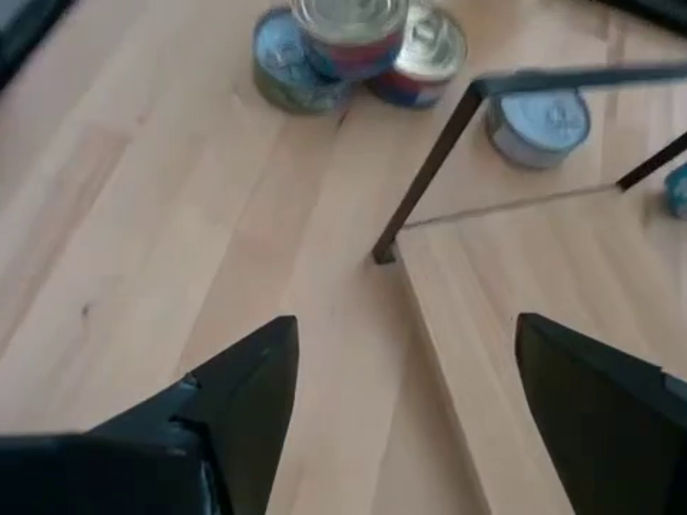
Between the spot at pixel [96, 190] and the spot at pixel [405, 205], which is at greater depth? Format: JSON
Answer:
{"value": "spot at pixel [96, 190]"}
In this picture, how far from the camera is the spot at pixel [193, 26]? (in centimetres) Format: JSON
Answer:
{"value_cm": 38.9}
Which object lies further away from the lens, the spot at pixel [445, 29] or the spot at pixel [560, 35]? Format: JSON
Answer:
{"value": "spot at pixel [560, 35]"}
Give the depth of the spot at pixel [586, 198] relative to the camera. (in centimetres) Format: JSON
Answer:
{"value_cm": 34.9}
The spot at pixel [438, 83] is less than 90 centimetres from camera, true? Format: JSON
Answer:
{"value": true}
Tell me the distance between the spot at pixel [96, 190] and the spot at pixel [586, 198]. (in centimetres) Format: JSON
Answer:
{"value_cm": 35.5}
